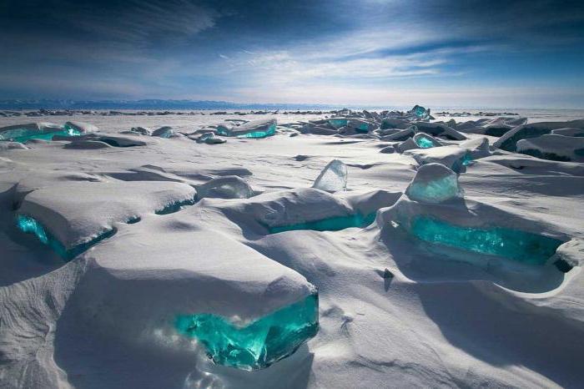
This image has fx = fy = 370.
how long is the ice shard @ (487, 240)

85 cm.

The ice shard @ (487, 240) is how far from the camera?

219 cm.

